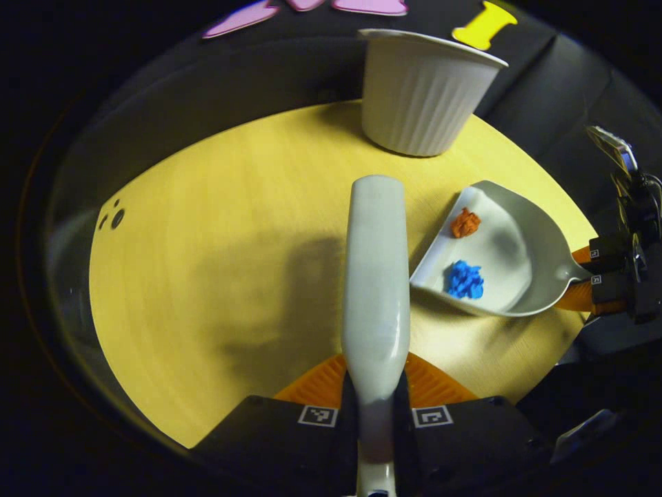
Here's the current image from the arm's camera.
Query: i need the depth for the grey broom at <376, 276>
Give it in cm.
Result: Roughly 10.8 cm from the viewpoint.
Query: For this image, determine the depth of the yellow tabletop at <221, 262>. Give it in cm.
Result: Its depth is about 24.3 cm.
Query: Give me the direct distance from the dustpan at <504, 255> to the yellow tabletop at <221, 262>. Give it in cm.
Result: ~34.5 cm
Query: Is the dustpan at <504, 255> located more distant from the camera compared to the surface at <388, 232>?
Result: Yes.
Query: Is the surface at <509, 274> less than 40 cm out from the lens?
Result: Yes.
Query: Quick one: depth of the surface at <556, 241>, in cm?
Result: The surface at <556, 241> sits about 16.1 cm away.
